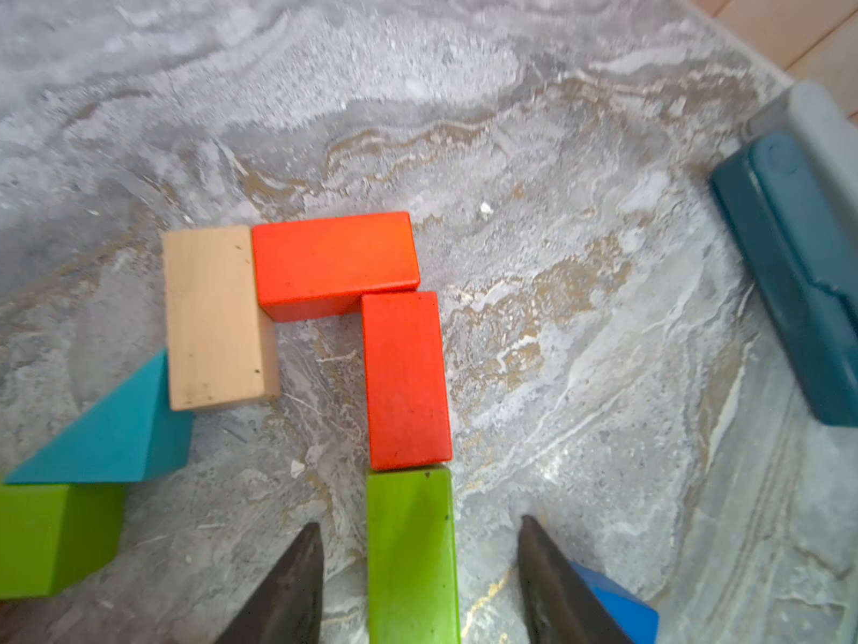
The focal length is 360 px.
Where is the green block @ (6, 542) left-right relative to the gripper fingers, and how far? Left by 117 mm.
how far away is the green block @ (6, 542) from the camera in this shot 101 mm.
